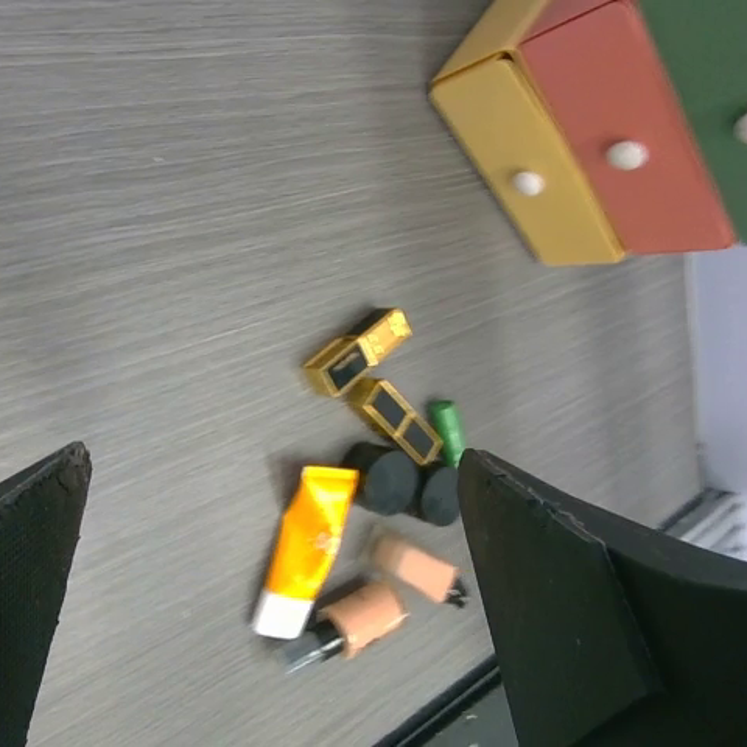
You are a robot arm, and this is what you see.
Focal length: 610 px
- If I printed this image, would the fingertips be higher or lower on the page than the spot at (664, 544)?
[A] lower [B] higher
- [B] higher
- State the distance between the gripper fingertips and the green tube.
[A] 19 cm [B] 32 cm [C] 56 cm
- [B] 32 cm
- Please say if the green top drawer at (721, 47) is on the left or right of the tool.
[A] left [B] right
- [B] right
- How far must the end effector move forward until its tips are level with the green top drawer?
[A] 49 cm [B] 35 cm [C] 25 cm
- [C] 25 cm
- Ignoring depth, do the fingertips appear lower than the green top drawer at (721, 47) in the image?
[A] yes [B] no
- [A] yes
